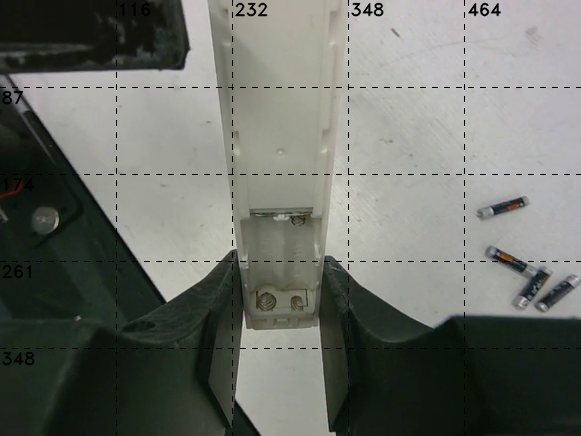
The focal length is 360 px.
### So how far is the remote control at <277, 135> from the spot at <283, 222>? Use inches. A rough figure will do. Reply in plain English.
The distance separating the remote control at <277, 135> and the spot at <283, 222> is roughly 1 in.

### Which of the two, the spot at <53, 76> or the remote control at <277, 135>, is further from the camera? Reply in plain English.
Given the spot at <53, 76> and the remote control at <277, 135>, the farther one from the lens is the spot at <53, 76>.

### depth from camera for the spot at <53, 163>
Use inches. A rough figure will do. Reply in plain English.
The camera is separated from the spot at <53, 163> by 15 in.

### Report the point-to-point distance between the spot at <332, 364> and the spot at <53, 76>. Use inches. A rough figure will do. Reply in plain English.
The actual distance between the spot at <332, 364> and the spot at <53, 76> is close to 18 in.

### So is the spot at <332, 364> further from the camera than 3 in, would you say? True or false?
true

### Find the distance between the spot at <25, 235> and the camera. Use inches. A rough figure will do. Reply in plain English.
Along the camera's viewing axis, the spot at <25, 235> is 14 in out.

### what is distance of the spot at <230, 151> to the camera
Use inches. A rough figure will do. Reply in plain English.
In camera coordinates, the spot at <230, 151> has a depth of 4 in.

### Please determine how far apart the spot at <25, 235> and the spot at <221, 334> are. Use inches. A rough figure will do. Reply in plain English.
The vector from the spot at <25, 235> to the spot at <221, 334> has a length of 15 in.

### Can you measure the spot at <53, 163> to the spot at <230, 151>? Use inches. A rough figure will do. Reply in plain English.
The spot at <230, 151> lies at a distance from the spot at <53, 163> of about 15 in.

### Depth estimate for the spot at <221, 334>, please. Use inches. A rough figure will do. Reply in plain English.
The range from the camera to the spot at <221, 334> is 4 in.

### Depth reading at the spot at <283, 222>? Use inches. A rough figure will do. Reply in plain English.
By my estimate, the spot at <283, 222> is 4 in from the camera.

